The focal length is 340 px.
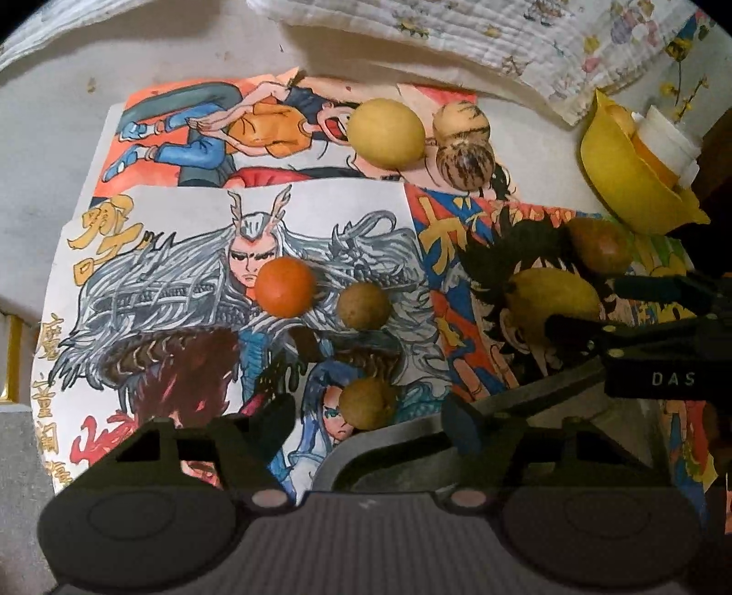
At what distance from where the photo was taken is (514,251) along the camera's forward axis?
0.838 feet

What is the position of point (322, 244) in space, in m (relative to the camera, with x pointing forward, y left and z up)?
(0.207, 0.029, 0.045)

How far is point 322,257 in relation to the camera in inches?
8.02

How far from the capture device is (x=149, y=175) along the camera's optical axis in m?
0.191

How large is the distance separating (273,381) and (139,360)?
74 mm

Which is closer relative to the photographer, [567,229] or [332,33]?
[332,33]

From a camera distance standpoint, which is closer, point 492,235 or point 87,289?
point 87,289

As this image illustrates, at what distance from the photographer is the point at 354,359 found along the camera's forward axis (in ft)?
0.602

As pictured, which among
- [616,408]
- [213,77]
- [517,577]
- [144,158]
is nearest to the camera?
[517,577]

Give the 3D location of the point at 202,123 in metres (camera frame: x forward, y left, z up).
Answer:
(0.222, 0.137, 0.159)

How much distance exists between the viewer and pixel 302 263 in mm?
178

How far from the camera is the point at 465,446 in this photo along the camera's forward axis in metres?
0.109

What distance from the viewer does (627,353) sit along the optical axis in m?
0.124

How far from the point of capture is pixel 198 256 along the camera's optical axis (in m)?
0.181

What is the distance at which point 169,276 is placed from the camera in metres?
0.170

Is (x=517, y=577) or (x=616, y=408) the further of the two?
(x=616, y=408)

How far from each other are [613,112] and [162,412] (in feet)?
1.713

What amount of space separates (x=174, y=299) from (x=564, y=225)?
0.334m

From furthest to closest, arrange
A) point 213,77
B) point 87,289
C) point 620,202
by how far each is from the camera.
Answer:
point 620,202 > point 213,77 > point 87,289

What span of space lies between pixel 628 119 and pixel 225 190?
45.3 centimetres

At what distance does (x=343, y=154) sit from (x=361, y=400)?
0.193 metres

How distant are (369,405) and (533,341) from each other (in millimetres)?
139

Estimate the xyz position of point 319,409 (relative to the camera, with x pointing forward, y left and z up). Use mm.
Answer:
(167, 25, -47)
